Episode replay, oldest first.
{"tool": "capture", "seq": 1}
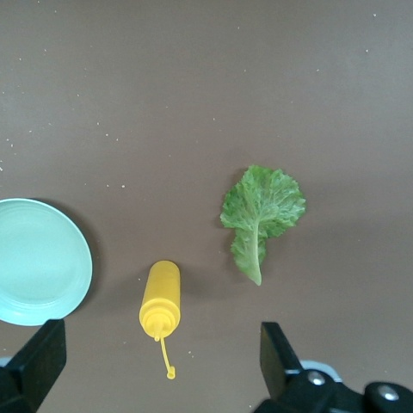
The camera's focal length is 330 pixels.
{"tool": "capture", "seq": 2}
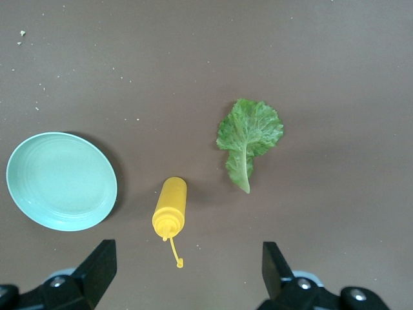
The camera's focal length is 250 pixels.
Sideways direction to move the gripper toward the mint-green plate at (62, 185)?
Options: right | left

left

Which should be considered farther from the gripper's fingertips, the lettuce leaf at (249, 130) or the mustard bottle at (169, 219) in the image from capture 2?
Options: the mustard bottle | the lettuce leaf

the lettuce leaf

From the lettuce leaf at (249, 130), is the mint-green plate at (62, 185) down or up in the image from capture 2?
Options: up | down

down

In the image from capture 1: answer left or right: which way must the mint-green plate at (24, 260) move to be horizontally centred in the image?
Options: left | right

right

